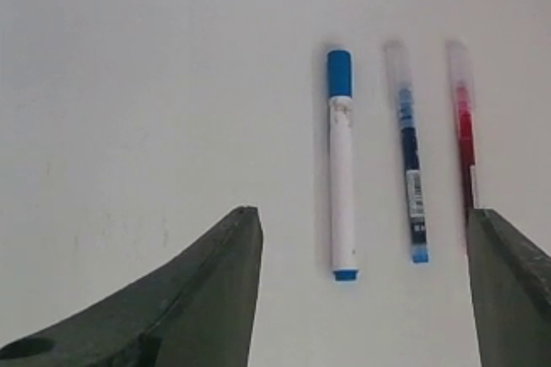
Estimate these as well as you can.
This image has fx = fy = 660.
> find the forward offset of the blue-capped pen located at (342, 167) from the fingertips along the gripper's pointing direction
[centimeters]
16.6
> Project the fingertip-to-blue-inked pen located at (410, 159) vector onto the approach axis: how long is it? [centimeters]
17.7
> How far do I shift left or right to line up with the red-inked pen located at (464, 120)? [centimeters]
6.6 to the right
